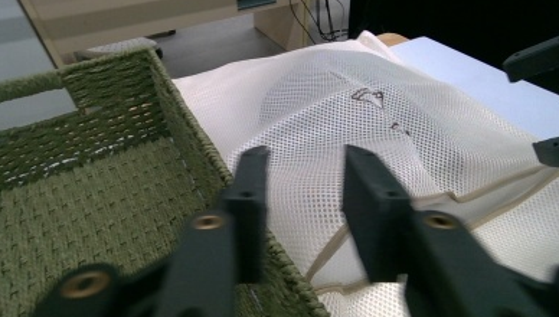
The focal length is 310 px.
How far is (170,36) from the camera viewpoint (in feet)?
6.51

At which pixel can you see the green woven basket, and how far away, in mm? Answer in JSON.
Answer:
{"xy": [185, 111], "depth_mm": 248}

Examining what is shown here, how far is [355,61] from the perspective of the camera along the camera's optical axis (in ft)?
1.35

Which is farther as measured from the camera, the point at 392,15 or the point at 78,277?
the point at 392,15

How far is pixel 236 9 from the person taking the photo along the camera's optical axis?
1.45 metres

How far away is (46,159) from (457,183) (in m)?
0.43

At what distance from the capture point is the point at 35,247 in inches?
11.19

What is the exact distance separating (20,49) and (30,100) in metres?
0.20

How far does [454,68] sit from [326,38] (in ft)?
4.72

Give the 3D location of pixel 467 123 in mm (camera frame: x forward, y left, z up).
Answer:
(386, -231, 43)

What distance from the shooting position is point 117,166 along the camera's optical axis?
35.6 centimetres

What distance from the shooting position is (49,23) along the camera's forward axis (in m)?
1.10

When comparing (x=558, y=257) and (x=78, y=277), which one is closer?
(x=78, y=277)

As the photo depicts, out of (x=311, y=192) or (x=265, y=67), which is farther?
(x=265, y=67)

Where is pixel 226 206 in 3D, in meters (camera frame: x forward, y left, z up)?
(0.080, 0.013, -0.012)

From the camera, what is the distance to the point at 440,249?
62 millimetres

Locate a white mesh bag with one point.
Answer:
(343, 117)

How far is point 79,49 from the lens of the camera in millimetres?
1206

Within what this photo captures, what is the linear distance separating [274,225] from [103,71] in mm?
239
